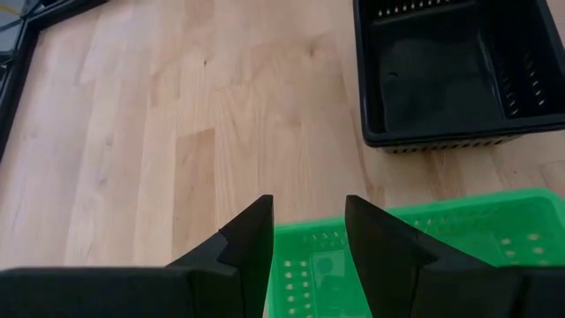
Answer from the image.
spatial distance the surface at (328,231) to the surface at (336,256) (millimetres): 48
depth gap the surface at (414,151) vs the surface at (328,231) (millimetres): 43
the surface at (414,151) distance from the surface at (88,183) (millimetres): 353
